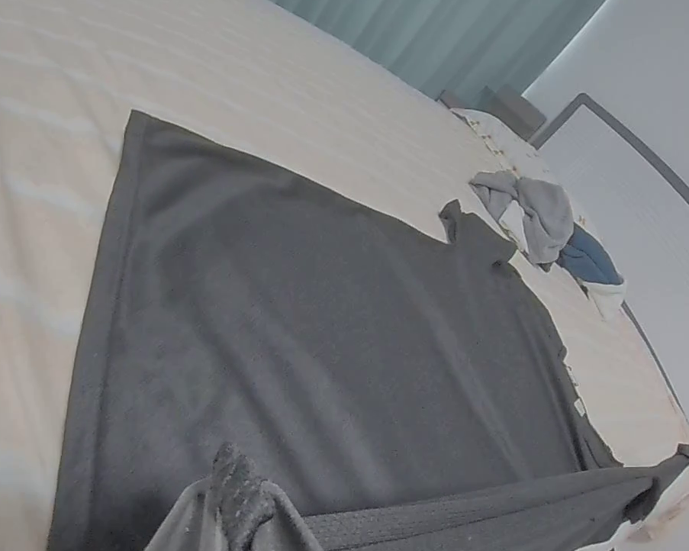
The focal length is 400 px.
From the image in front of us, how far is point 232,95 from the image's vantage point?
42.1cm

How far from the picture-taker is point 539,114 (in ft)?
6.05

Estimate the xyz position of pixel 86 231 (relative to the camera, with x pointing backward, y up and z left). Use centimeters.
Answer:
(-18.7, 2.6, 14.1)

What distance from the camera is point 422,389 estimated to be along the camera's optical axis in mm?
290

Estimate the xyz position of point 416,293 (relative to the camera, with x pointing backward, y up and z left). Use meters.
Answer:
(-0.371, -0.016, -0.066)

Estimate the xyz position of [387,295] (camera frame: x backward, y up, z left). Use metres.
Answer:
(-0.337, -0.017, -0.036)

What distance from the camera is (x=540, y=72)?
6.320ft

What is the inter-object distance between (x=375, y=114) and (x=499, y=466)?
65.8 cm

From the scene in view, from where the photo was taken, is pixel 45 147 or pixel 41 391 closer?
pixel 41 391

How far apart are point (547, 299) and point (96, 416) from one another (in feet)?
2.46

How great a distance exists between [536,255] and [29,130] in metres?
0.80

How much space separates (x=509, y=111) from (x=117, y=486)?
2.14 m

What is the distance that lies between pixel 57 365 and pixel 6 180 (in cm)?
12.1

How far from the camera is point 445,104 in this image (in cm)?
186.4

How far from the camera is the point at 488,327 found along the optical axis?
43.8 cm

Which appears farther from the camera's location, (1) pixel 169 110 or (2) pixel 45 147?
(1) pixel 169 110

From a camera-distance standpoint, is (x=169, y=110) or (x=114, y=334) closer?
(x=114, y=334)

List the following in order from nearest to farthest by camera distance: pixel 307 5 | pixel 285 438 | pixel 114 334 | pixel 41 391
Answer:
pixel 41 391, pixel 114 334, pixel 285 438, pixel 307 5

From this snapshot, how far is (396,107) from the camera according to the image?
0.94 m

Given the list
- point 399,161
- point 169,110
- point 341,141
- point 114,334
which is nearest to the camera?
point 114,334

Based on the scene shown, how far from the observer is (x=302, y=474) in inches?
7.10

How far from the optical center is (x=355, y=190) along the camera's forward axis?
445mm

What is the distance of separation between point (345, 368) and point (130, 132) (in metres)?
0.23
